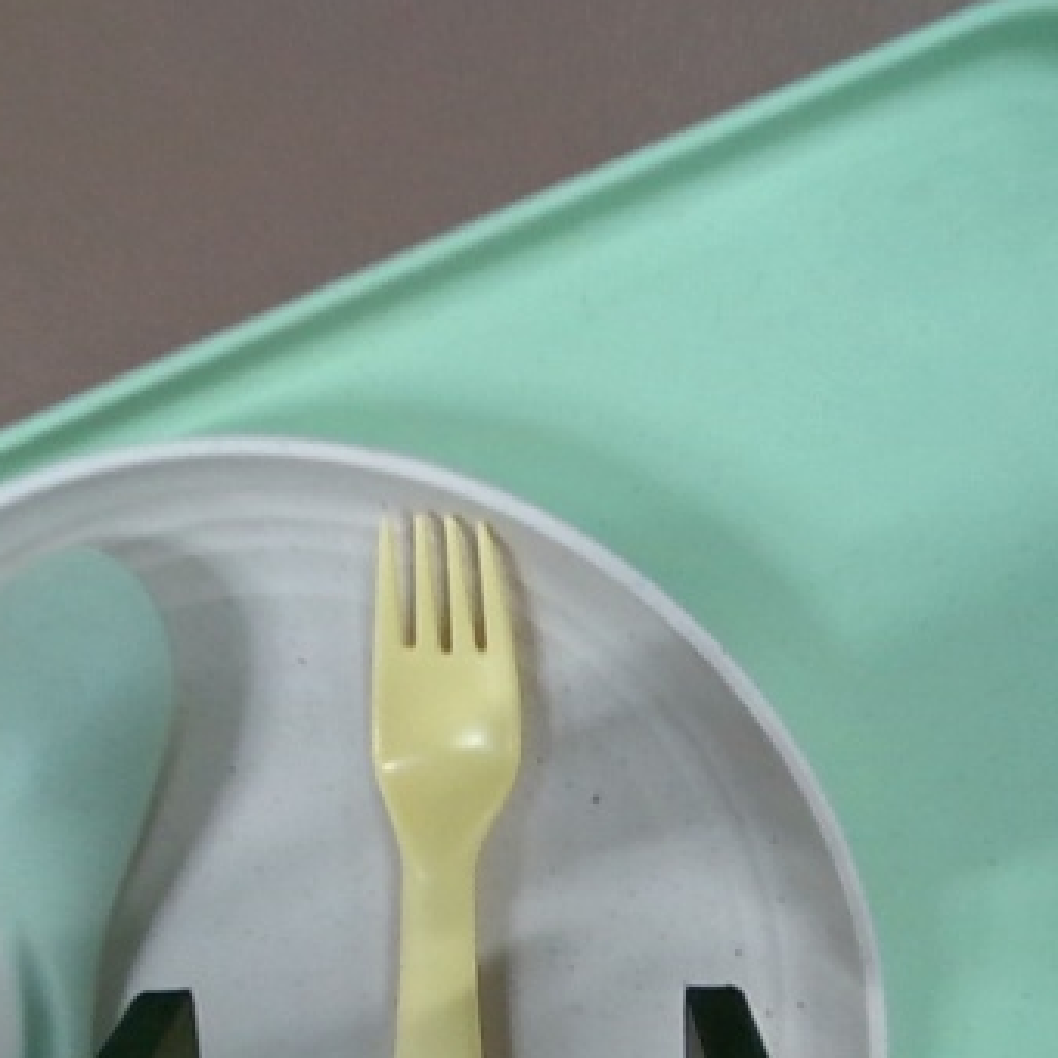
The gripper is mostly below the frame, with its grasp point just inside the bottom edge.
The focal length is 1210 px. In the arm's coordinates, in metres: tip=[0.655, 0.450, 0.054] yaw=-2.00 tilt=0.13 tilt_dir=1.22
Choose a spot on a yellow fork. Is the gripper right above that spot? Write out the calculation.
Yellow fork: pixel (445, 845)
Going straight down, the gripper lands at: (490, 903)
Offset right in the picture ≈ -0.007 m
Offset up in the picture ≈ 0.012 m
Picture right, in the arm's axes = (cos(yaw), sin(yaw)) = (cos(-2.00), sin(-2.00)) = (-0.416, -0.909)
Picture up, in the arm's axes = (-sin(yaw), cos(yaw)) = (0.909, -0.416)
Move = offset right × picture right + offset up × picture up = -0.007 × (-0.416, -0.909) + 0.012 × (0.909, -0.416) = (0.014, 0.001) m
New position = tip + move = (0.655, 0.450) + (0.014, 0.001) = (0.669, 0.451) m
Length of the move = √(0.014² + 0.001²) = 0.014 m
Lined up (within 0.02 m)? 0.014 < 0.02, so yes
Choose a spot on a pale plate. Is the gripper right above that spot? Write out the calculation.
Pale plate: pixel (715, 814)
Going straight down, the gripper lands at: (490, 903)
Offset right in the picture ≈ 0.038 m
Offset up in the picture ≈ 0.017 m
Picture right, in the arm's axes = (cos(yaw), sin(yaw)) = (cos(-2.00), sin(-2.00)) = (-0.416, -0.909)
Picture up, in the arm's axes = (-sin(yaw), cos(yaw)) = (0.909, -0.416)
Move = offset right × picture right + offset up × picture up = 0.038 × (-0.416, -0.909) + 0.017 × (0.909, -0.416) = (0.000, -0.042) m
New position = tip + move = (0.655, 0.450) + (0.000, -0.042) = (0.655, 0.408) m
Length of the move = √(0.000² + (-0.042)²) = 0.042 m
Lined up (within 0.02 m)? 0.042 ≥ 0.02, so no
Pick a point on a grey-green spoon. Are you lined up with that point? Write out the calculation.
Grey-green spoon: pixel (63, 749)
Going straight down, the gripper lands at: (490, 903)
Offset right in the picture ≈ -0.066 m
Offset up in the picture ≈ 0.033 m
Picture right, in the arm's axes = (cos(yaw), sin(yaw)) = (cos(-2.00), sin(-2.00)) = (-0.416, -0.909)
Picture up, in the arm's axes = (-sin(yaw), cos(yaw)) = (0.909, -0.416)
Move = offset right × picture right + offset up × picture up = -0.066 × (-0.416, -0.909) + 0.033 × (0.909, -0.416) = (0.057, 0.046) m
New position = tip + move = (0.655, 0.450) + (0.057, 0.046) = (0.712, 0.496) m
Length of the move = √(0.057² + 0.046²) = 0.073 m
Lined up (within 0.02 m)? 0.073 ≥ 0.02, so no
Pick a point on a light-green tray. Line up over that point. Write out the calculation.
Light-green tray: pixel (1013, 435)
Going straight down, the gripper lands at: (490, 903)
Offset right in the picture ≈ 0.087 m
Offset up in the picture ≈ 0.079 m
Picture right, in the arm's axes = (cos(yaw), sin(yaw)) = (cos(-2.00), sin(-2.00)) = (-0.416, -0.909)
Picture up, in the arm's axes = (-sin(yaw), cos(yaw)) = (0.909, -0.416)
Move = offset right × picture right + offset up × picture up = 0.087 × (-0.416, -0.909) + 0.079 × (0.909, -0.416) = (0.036, -0.112) m
New position = tip + move = (0.655, 0.450) + (0.036, -0.112) = (0.691, 0.338) m
Length of the move = √(0.036² + (-0.112)²) = 0.118 m
Lined up before moving (within 0.02 m)? 0.118 ≥ 0.02, so no
